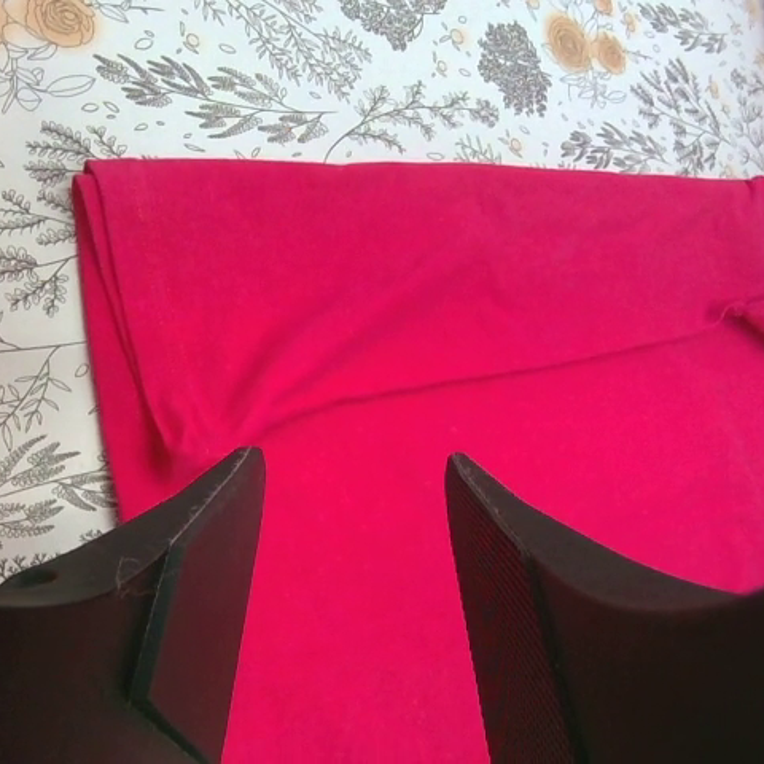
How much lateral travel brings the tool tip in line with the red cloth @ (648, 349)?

right by 19.2 centimeters

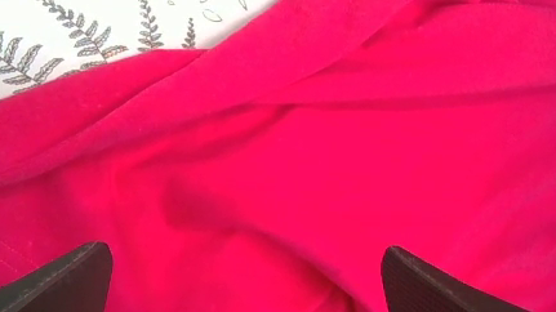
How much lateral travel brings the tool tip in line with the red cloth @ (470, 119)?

right by 13.9 centimeters

